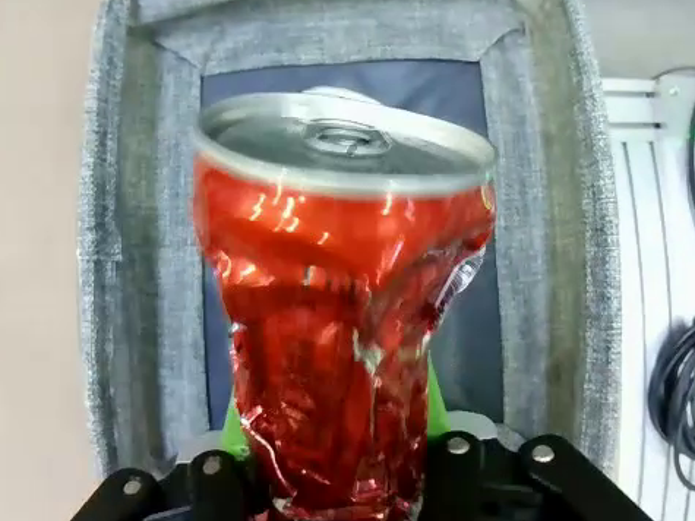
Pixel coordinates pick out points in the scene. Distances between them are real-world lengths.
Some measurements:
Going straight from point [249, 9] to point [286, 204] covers 21.9cm.
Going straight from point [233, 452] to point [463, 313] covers 19.0cm.
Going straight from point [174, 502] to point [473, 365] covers 20.5cm.
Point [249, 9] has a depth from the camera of 25.9cm.
